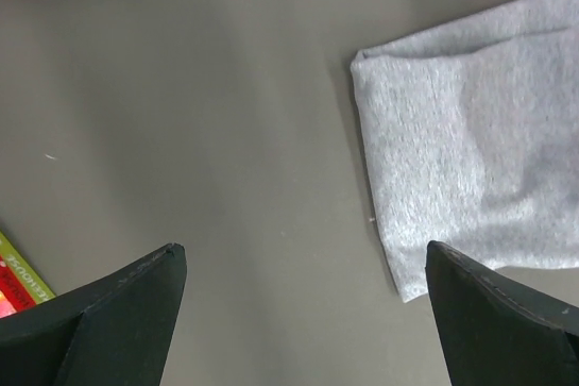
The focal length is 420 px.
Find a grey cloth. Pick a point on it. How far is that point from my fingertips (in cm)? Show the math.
Where the fingertips would meet: pixel (303, 253), depth ~ 14.9 cm
Grey cloth: pixel (497, 111), depth ~ 29.5 cm
Ahead = object depth - fingertip depth = 29.5 - 14.9 = 14.6 cm
Right of the fingertips ~ 14.0 cm
Down from the fingertips ~ -8.2 cm
Total distance = sqrt(ahead**2 + right**2 + down**2) = sqrt(14.6**2 + 14.0**2 + (-8.2)**2) = 21.8 cm
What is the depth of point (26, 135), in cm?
27.7
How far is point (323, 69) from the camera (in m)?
0.292
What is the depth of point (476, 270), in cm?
11.2
